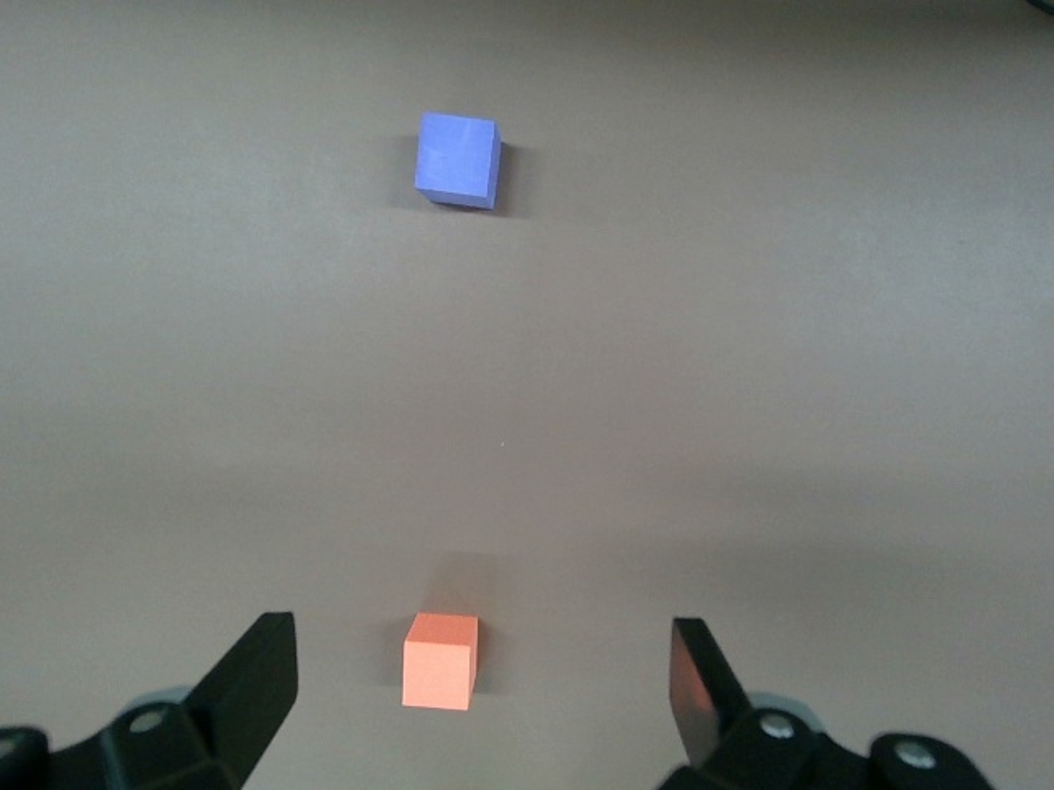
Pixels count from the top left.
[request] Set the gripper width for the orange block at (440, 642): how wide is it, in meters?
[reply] 0.064m
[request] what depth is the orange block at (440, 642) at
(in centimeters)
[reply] 57.4cm
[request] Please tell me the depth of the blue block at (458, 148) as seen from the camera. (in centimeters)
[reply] 50.5cm
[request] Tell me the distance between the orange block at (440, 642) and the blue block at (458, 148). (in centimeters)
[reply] 42.5cm
